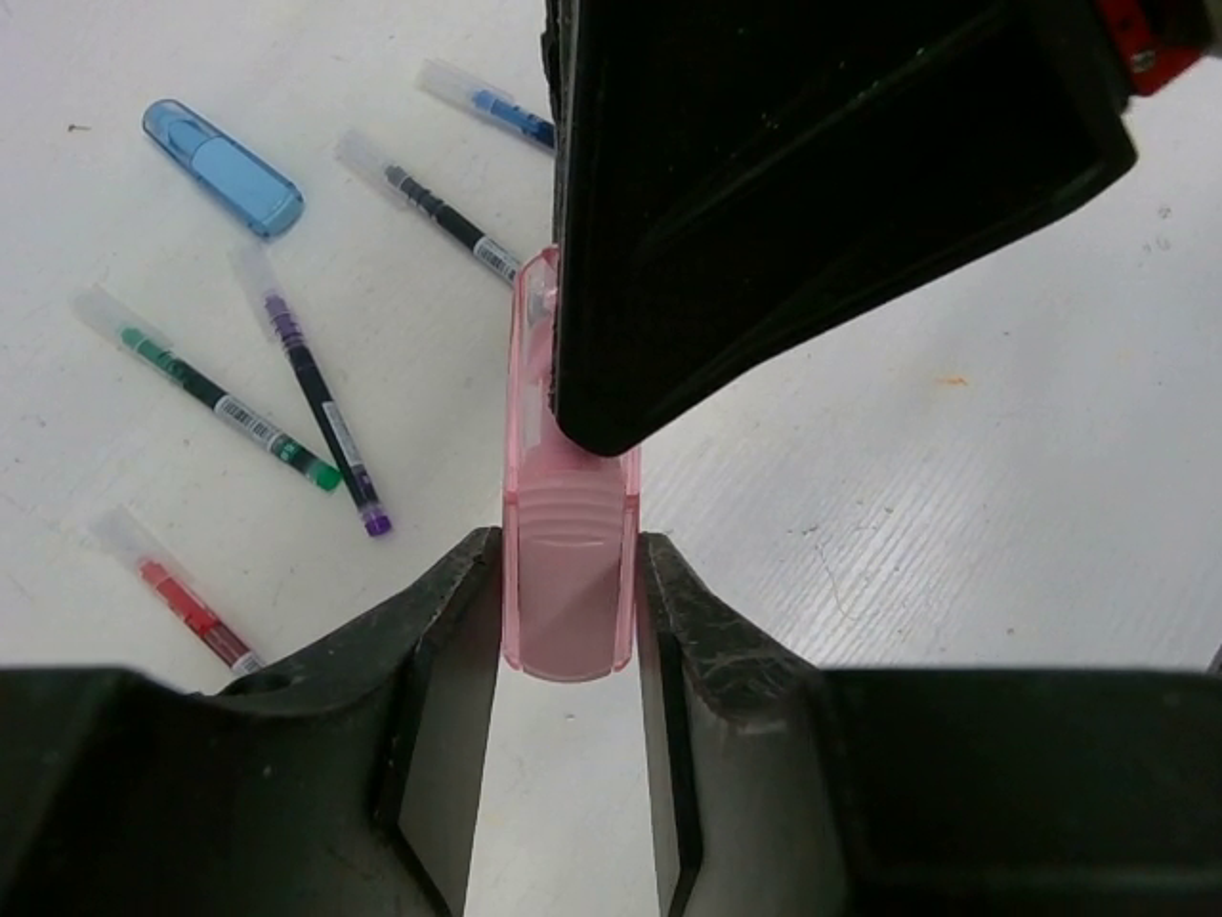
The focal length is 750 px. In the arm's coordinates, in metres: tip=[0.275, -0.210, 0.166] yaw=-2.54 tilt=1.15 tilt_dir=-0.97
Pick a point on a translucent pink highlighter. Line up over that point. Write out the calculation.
Translucent pink highlighter: pixel (569, 497)
Going straight down, the gripper lands at: (569, 549)
Error right in the picture ≈ 0.001 m
Error up in the picture ≈ 0.007 m
Picture right, in the arm's axes = (cos(yaw), sin(yaw)) = (cos(-2.54), sin(-2.54)) = (-0.824, -0.566)
Picture up, in the arm's axes = (-sin(yaw), cos(yaw)) = (0.566, -0.824)
Move = error right × picture right + error up × picture up = 0.001 × (-0.824, -0.566) + 0.007 × (0.566, -0.824) = (0.003, -0.006) m
Goal = tip + move = (0.275, -0.210) + (0.003, -0.006) = (0.278, -0.216) m
Length of the move = √(0.003² + (-0.006)²) = 0.007 m
Already lined up (within 0.02 m)? 0.007 < 0.02, so yes
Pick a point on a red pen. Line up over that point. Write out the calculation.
Red pen: pixel (125, 539)
Going straight down, the gripper lands at: (569, 549)
Error right in the picture ≈ -0.186 m
Error up in the picture ≈ 0.024 m
Picture right, in the arm's axes = (cos(yaw), sin(yaw)) = (cos(-2.54), sin(-2.54)) = (-0.824, -0.566)
Picture up, in the arm's axes = (-sin(yaw), cos(yaw)) = (0.566, -0.824)
Move = error right × picture right + error up × picture up = -0.186 × (-0.824, -0.566) + 0.024 × (0.566, -0.824) = (0.167, 0.085) m
Goal = tip + move = (0.275, -0.210) + (0.167, 0.085) = (0.442, -0.125) m
Length of the move = √(0.167² + 0.085²) = 0.187 m
Already lined up (within 0.02 m)? 0.187 ≥ 0.02, so no
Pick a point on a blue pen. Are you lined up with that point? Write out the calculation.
Blue pen: pixel (451, 85)
Going straight down, the gripper lands at: (569, 549)
Error right in the picture ≈ -0.063 m
Error up in the picture ≈ 0.232 m
Picture right, in the arm's axes = (cos(yaw), sin(yaw)) = (cos(-2.54), sin(-2.54)) = (-0.824, -0.566)
Picture up, in the arm's axes = (-sin(yaw), cos(yaw)) = (0.566, -0.824)
Move = error right × picture right + error up × picture up = -0.063 × (-0.824, -0.566) + 0.232 × (0.566, -0.824) = (0.183, -0.156) m
Goal = tip + move = (0.275, -0.210) + (0.183, -0.156) = (0.458, -0.366) m
Length of the move = √(0.183² + (-0.156)²) = 0.240 m
Lined up (within 0.02 m)? 0.240 ≥ 0.02, so no
